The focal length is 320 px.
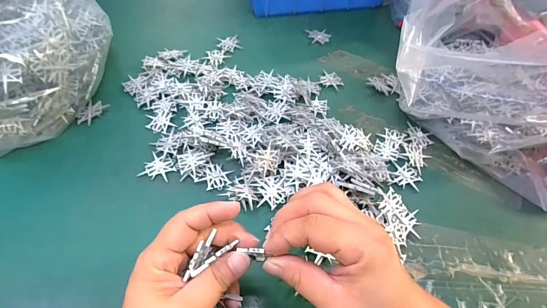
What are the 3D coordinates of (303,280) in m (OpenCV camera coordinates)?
(0.020, 0.083, 0.211)

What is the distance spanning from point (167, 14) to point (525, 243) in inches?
22.31

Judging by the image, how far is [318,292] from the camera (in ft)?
0.676

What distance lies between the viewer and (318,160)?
1.164 feet

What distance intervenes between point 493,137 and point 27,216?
50.6 centimetres

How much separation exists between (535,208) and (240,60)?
15.82 inches

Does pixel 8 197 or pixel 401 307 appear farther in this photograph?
pixel 8 197

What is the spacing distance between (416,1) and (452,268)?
1.265ft

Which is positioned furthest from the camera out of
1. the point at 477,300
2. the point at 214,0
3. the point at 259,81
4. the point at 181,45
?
the point at 214,0

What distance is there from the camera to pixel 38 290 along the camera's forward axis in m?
0.283

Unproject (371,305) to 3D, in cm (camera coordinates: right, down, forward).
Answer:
(5.8, 9.1, 19.2)

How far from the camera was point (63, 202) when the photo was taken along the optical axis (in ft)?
1.078

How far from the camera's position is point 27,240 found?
0.308m

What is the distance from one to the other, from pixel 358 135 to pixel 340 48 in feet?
0.589

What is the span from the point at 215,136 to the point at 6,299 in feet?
0.767

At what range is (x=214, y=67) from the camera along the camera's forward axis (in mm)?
442

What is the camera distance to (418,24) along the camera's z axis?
33.6 cm

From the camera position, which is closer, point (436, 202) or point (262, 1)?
point (436, 202)

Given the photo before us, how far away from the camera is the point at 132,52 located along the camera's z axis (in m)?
0.451

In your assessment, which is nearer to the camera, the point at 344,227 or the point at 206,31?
the point at 344,227

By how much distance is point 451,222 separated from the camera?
343 mm

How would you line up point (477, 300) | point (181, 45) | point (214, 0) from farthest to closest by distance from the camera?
point (214, 0)
point (181, 45)
point (477, 300)

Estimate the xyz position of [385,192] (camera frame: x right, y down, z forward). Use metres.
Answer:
(0.117, 0.040, 0.337)
